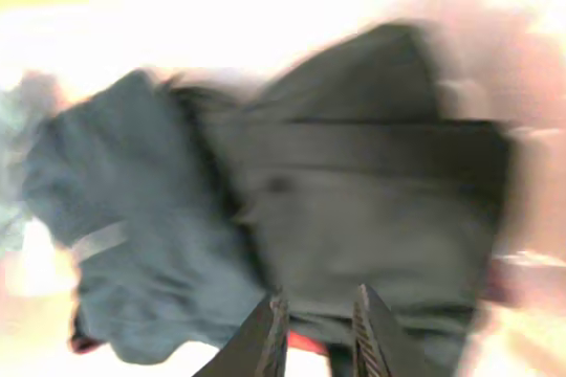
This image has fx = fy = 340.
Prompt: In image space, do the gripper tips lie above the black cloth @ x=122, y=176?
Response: no

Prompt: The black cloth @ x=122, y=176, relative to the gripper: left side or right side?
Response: left

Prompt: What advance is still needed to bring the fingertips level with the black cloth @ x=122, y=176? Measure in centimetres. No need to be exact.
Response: 15 cm

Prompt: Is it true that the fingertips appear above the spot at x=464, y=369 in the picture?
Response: yes

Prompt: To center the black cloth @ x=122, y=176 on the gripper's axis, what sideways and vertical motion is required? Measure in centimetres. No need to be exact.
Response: left 14 cm, then down 2 cm

